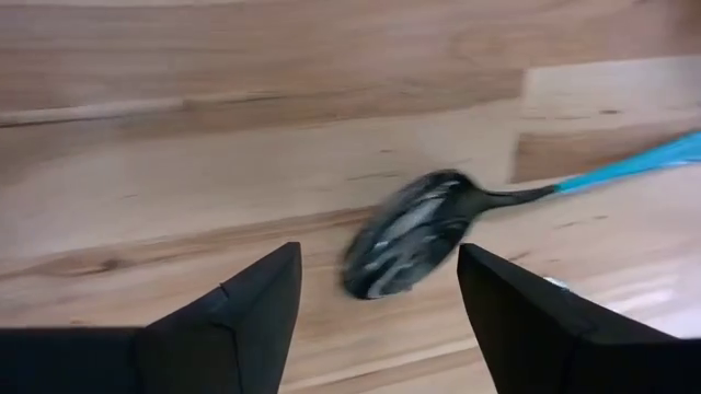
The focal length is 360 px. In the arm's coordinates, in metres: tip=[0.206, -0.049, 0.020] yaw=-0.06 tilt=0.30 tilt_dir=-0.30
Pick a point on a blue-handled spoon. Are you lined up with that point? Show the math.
Blue-handled spoon: at (411, 229)
Going straight down, the gripper lands at: (359, 223)
Offset right in the image: about 0.012 m
Offset up in the image: about 0.007 m
Image right, in the arm's axes = (cos(yaw), sin(yaw)) = (cos(-0.06), sin(-0.06)) = (0.998, -0.060)
Image up, in the arm's axes = (-sin(yaw), cos(yaw)) = (0.060, 0.998)
Move = offset right * image right + offset up * image up = 0.012 * (0.998, -0.060) + 0.007 * (0.060, 0.998) = (0.012, 0.006) m
Target = tip + move = (0.206, -0.049) + (0.012, 0.006) = (0.218, -0.043) m
Distance to move = sqrt(0.012^2 + 0.006^2) = 0.013 m
Lined up (within 0.02 m)? 0.013 < 0.02, so yes
